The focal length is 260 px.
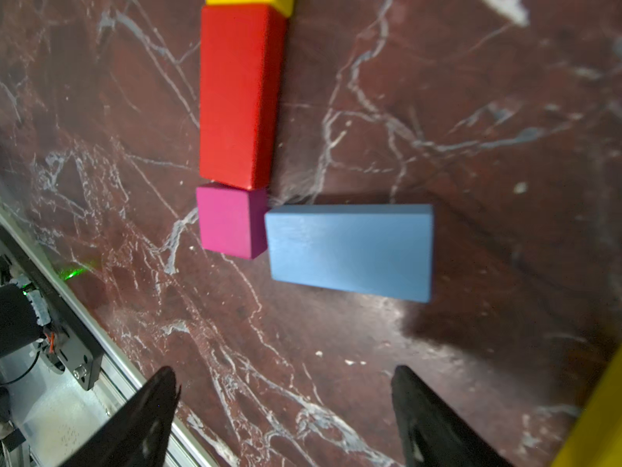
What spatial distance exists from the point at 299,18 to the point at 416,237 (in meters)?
0.084

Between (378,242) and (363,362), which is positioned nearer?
(378,242)

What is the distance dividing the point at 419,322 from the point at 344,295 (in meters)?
0.031

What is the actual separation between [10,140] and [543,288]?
0.376 metres

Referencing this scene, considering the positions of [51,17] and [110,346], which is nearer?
[51,17]

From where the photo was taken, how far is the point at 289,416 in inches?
6.17

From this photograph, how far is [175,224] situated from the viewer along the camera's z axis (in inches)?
5.93

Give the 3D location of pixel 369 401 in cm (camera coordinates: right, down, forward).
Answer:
(2.7, 7.5, 13.1)

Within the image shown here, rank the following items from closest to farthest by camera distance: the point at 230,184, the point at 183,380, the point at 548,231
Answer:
the point at 548,231 < the point at 230,184 < the point at 183,380

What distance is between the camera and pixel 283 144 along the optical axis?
0.111 m

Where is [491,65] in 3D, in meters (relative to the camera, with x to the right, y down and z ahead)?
(0.051, -0.045, 0.081)

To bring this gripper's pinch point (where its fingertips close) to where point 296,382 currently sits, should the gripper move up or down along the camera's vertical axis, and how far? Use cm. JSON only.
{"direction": "down", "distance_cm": 2.8}

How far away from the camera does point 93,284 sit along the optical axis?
21.3 centimetres

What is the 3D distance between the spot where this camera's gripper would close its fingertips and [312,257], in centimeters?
4.3

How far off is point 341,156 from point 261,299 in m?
0.081

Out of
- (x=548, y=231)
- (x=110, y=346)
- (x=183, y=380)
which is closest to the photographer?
(x=548, y=231)

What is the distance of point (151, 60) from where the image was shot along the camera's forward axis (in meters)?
0.125

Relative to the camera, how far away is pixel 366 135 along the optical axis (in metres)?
0.098

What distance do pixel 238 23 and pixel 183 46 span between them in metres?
0.046

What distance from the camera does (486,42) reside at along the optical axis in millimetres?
80

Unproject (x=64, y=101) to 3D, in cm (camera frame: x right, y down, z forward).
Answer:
(-17.1, -8.5, 16.2)

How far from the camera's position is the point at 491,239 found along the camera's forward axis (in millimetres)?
94

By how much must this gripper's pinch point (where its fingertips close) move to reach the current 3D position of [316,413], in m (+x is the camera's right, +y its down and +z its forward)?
(0.012, 0.044, 0.052)

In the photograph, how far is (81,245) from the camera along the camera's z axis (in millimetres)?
203

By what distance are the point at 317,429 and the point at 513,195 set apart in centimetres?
14.2

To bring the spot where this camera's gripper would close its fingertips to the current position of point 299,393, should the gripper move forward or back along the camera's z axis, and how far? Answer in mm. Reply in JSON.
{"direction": "forward", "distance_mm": 53}

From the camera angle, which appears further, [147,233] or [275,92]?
[147,233]
